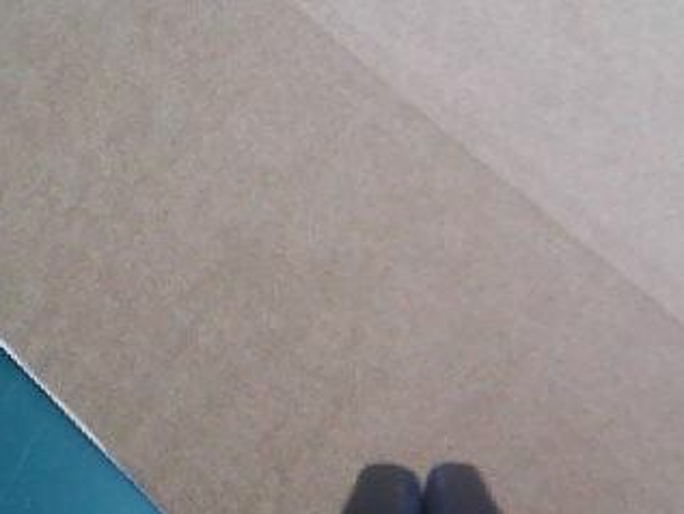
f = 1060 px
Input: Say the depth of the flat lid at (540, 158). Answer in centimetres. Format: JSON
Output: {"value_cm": 23.0}
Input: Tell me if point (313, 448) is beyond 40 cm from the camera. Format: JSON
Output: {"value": false}
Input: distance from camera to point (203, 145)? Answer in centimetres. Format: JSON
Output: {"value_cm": 23.9}
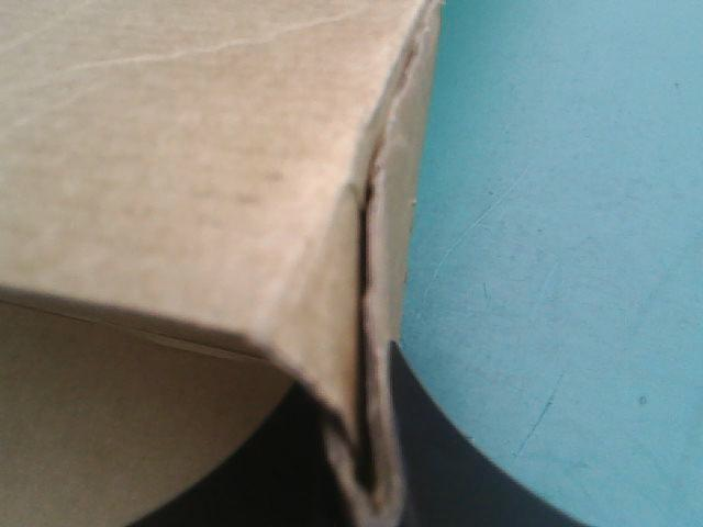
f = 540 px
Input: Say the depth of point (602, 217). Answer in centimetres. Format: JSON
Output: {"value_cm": 26.1}
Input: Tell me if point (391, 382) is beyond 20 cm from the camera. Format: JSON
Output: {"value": false}
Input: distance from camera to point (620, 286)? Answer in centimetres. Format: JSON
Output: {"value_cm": 24.6}
